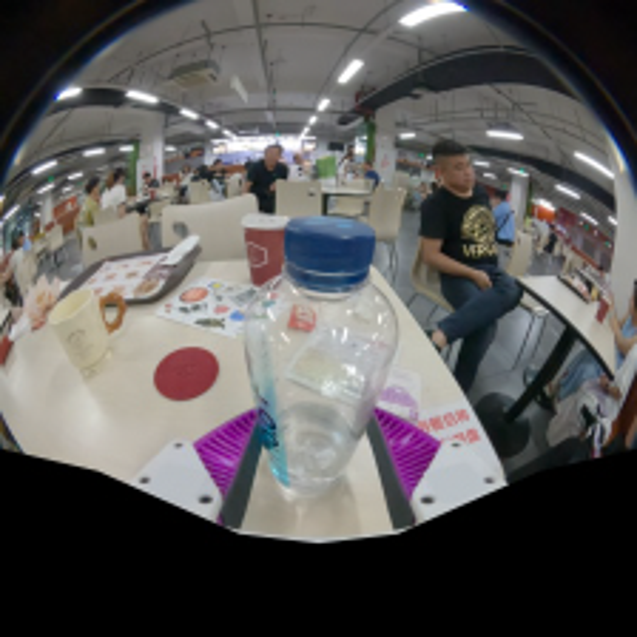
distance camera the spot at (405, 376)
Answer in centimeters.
26.4
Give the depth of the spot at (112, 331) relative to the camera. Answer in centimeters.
27.1
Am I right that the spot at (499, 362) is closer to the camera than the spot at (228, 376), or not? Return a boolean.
False
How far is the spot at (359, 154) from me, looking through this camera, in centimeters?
596.7
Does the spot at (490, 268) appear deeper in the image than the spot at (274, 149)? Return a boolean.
False
